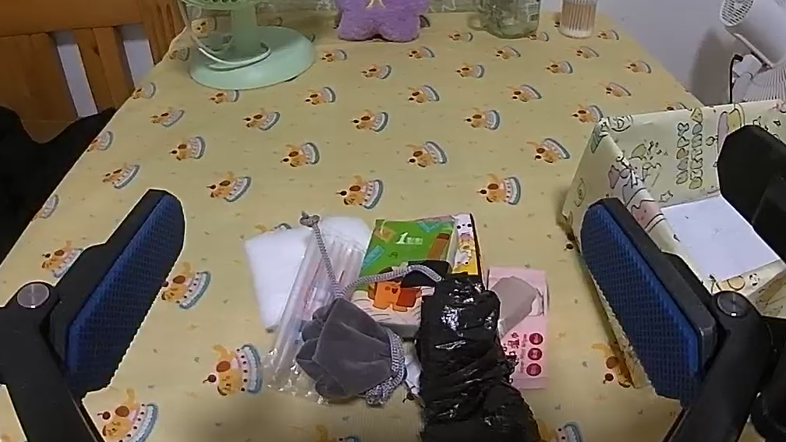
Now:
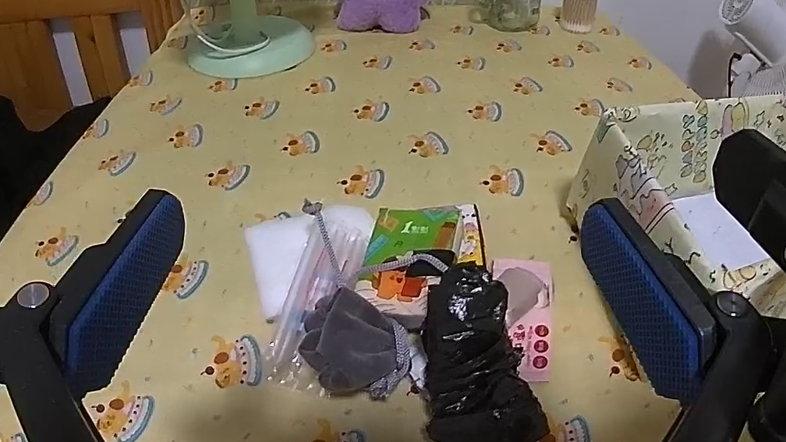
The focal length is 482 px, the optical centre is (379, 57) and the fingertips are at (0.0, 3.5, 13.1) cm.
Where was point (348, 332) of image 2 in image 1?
[343, 342]
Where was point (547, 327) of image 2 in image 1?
[541, 335]
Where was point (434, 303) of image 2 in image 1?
[427, 313]
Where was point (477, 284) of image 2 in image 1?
[469, 294]
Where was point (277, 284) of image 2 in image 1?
[276, 294]
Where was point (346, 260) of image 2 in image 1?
[343, 271]
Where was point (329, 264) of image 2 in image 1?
[326, 275]
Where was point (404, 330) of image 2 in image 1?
[399, 339]
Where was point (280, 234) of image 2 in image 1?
[279, 245]
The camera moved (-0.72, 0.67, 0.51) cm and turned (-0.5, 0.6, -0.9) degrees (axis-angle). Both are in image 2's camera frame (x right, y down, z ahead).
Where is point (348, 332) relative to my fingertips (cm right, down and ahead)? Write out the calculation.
Match in image 1: (343, 342)
Lens distortion: too large to triangulate
Depth by eye ≈ 20.2 cm
Right of the camera ≈ -1.5 cm
Down from the camera ≈ 13.1 cm
Offset = (right, down, depth) − fingertips = (-1.5, 13.1, 20.2) − (0.0, 3.5, 13.1) = (-1.5, 9.6, 7.1) cm
Between the fingers? no
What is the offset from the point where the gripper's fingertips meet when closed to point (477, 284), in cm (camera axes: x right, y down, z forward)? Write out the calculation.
Match in image 1: (469, 294)
Lens distortion: large, but it mostly cancels out here
With the camera's turn undone = (469, 294) rotated by (0.5, -0.6, 0.9) degrees = (460, 290)
Disparity in x = 460 − 477 = -17 px
Pixels from centre = 460 − 379 = 81 px
Depth = (focal length × move right − pixels from centre × move ahead) ÷ disparity = (482 × (-0.72) − 81 × 0.51) ÷ (-17) = (-347.04 − 41.31) ÷ (-17) = -388.35 ÷ (-17) = 22.8 cm
Right of the camera ≈ 5.1 cm
Down from the camera ≈ 11.8 cm
Offset = (right, down, depth) − fingertips = (5.1, 11.8, 22.8) − (0.0, 3.5, 13.1) = (5.1, 8.3, 9.7) cm
Between the fingers? no
